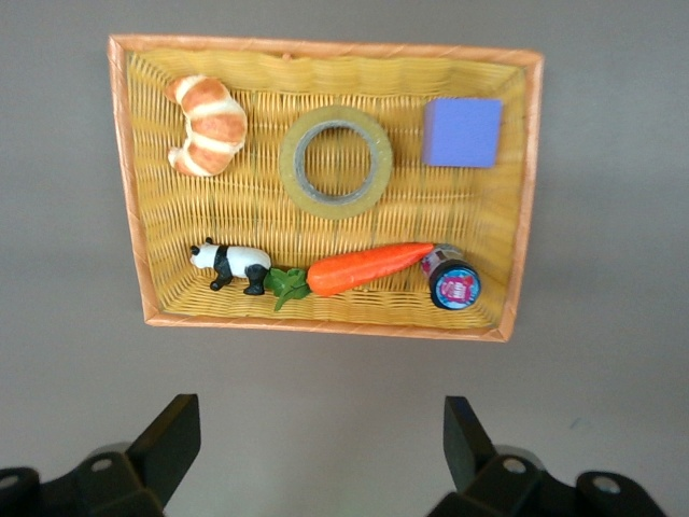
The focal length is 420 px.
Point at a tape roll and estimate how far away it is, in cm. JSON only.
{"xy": [328, 207], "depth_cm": 42.1}
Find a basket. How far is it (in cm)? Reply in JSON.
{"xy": [472, 209], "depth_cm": 46.1}
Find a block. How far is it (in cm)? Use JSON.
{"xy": [460, 126], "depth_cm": 38.5}
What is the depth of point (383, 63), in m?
0.384
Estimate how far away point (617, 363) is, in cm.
51.8
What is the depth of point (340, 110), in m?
0.395
